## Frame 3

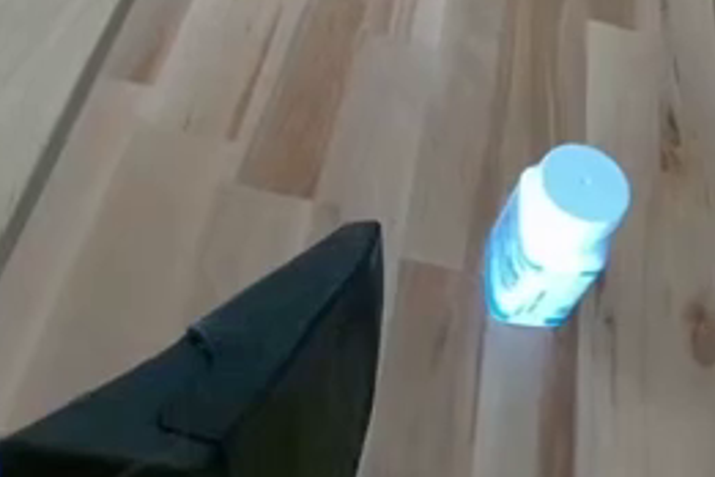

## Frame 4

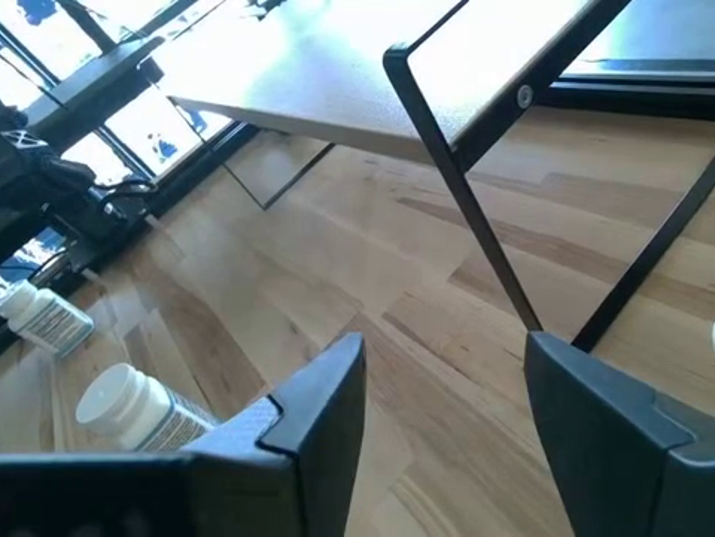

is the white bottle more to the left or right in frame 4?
left
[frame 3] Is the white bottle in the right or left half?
right
